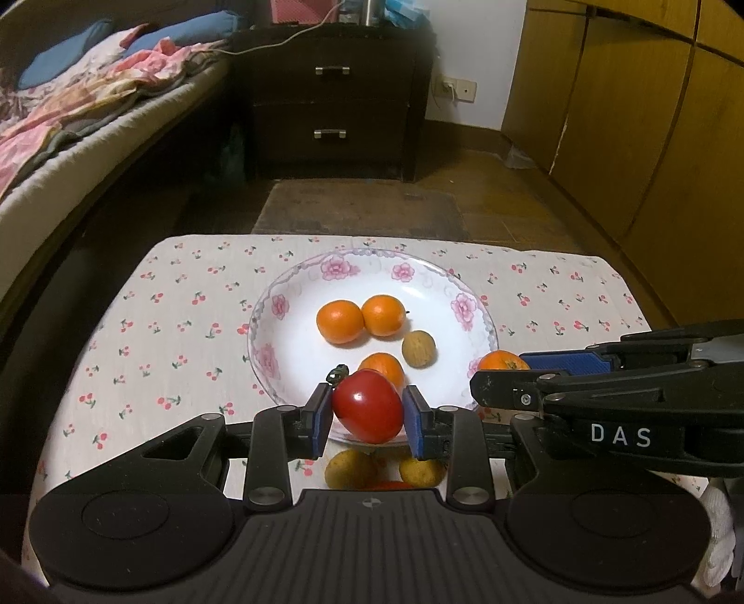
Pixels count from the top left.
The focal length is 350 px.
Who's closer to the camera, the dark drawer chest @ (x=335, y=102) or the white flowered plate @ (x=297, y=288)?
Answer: the white flowered plate
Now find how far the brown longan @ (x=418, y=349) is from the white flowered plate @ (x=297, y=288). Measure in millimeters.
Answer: ~113 millimeters
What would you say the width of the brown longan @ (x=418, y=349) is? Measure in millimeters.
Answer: ~26 millimeters
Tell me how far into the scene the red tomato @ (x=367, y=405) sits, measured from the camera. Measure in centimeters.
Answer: ~14.5 centimeters
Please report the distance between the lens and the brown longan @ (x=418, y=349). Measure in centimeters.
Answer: ~25.4 centimeters
